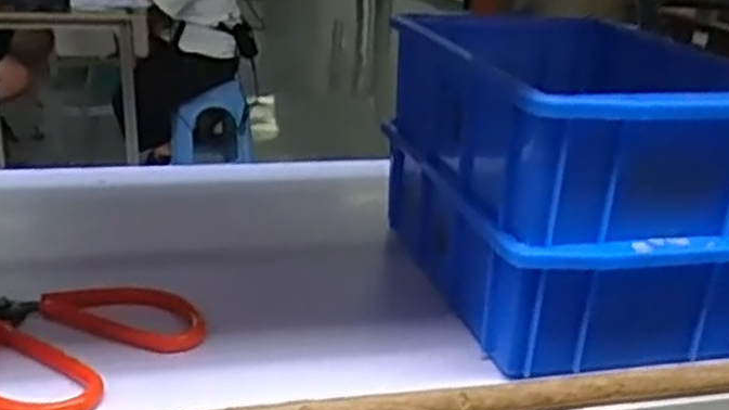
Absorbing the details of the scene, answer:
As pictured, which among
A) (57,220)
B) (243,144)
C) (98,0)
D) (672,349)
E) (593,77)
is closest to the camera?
(672,349)

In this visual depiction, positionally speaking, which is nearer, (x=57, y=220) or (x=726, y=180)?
(x=726, y=180)

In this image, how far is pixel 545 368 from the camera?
0.346 metres

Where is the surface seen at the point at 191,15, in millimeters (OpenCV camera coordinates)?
(-568, -617, 2755)

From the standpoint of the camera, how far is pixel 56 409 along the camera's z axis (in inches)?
12.10

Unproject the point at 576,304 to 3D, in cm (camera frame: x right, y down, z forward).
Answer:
(8.7, 4.1, 33.8)

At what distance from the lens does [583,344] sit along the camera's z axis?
1.141 ft

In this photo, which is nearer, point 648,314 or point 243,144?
point 648,314

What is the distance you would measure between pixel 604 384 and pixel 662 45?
0.185 metres

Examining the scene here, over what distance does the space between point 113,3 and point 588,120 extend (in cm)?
256.4

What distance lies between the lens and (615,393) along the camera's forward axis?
0.360 m

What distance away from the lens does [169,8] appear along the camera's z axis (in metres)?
2.737

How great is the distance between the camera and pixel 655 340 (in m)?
0.359

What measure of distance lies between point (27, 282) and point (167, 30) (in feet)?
7.943

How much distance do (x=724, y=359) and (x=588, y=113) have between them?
153 mm

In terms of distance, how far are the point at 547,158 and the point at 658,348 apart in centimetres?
11.1

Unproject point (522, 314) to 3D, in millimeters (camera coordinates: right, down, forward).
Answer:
(65, 45, 338)

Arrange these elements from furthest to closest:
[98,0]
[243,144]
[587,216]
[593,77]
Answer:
[243,144] > [98,0] > [593,77] > [587,216]

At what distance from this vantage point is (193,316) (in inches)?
14.45

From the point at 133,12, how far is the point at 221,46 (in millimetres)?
306

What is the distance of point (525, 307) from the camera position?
336 mm

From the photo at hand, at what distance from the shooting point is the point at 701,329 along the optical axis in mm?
362
